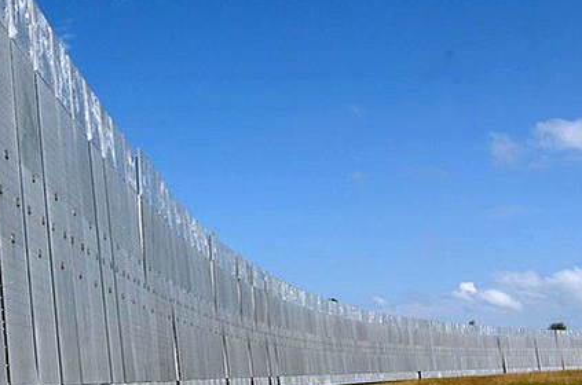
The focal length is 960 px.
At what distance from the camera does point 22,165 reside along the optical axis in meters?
16.7

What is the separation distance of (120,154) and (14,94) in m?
11.1

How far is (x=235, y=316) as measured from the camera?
1922 inches

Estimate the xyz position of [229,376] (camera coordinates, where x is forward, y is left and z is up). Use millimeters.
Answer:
(44074, 2853, -8479)

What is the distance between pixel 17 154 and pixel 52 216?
7.22 feet

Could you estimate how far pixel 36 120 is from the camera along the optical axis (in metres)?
18.4

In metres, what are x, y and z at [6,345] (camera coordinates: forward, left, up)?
(14.28, 4.32, -2.32)

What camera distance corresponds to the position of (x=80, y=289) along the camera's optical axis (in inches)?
788

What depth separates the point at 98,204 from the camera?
23.5 metres

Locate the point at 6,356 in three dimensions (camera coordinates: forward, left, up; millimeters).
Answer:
(14203, 4299, -2478)

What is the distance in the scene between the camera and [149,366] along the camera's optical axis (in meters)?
27.0

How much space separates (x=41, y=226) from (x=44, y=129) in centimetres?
239

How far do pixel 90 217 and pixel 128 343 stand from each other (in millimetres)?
3936

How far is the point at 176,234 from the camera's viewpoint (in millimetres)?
37152

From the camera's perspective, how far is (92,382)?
19.5 meters

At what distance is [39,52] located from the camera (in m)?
19.7
